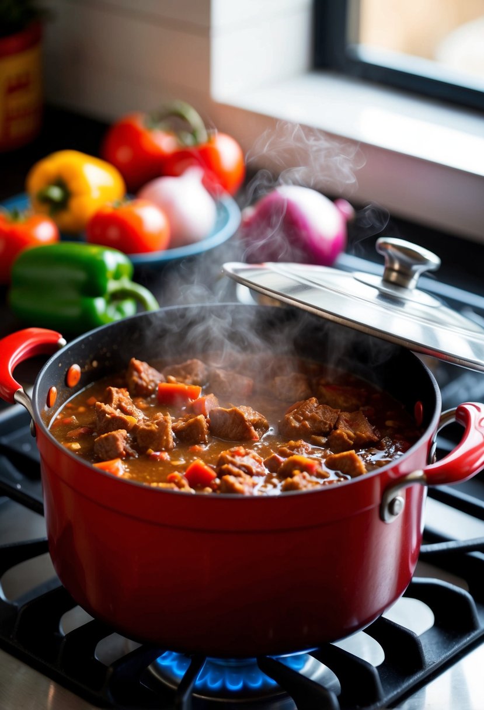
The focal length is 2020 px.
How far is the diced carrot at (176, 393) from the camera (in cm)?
127.2
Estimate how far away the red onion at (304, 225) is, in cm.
147.9
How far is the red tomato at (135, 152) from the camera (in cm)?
163.1
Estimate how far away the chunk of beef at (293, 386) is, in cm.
128.3
